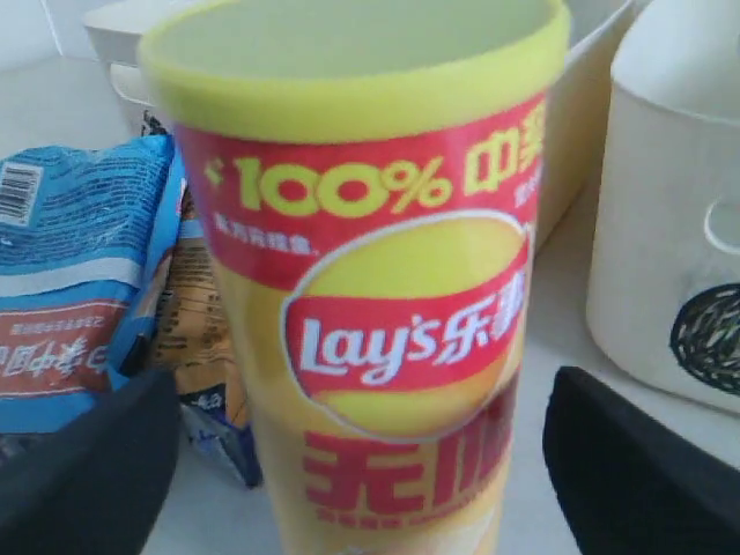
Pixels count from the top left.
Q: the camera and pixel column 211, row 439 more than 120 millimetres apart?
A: Yes.
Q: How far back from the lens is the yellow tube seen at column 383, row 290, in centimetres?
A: 9.2 centimetres.
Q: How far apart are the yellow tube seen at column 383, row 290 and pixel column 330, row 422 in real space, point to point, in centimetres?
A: 3.3 centimetres.
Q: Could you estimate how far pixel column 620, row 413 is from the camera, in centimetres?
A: 9.4 centimetres.
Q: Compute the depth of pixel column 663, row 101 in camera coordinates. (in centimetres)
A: 39.4 centimetres.
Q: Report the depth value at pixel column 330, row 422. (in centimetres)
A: 10.9 centimetres.
